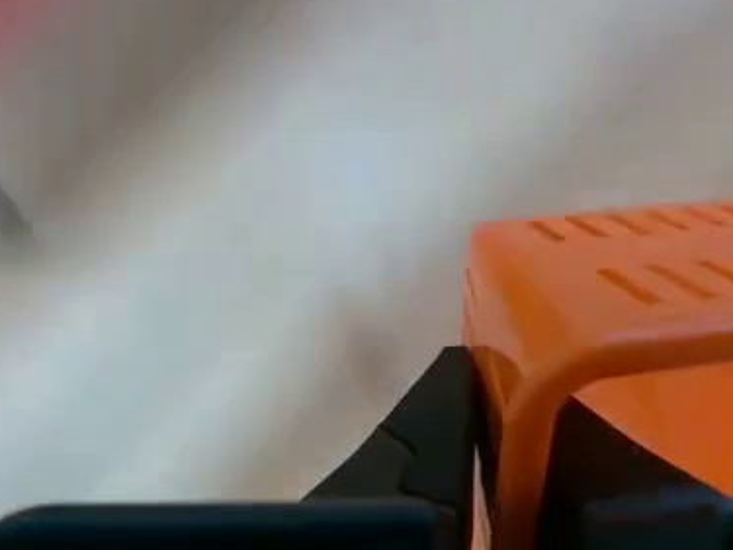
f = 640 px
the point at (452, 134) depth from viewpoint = 9.0 inches.
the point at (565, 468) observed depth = 2.5 inches.
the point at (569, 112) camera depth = 8.7 inches.
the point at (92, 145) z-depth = 10.0 inches.
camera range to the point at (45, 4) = 9.8 inches.
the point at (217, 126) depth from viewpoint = 9.6 inches.
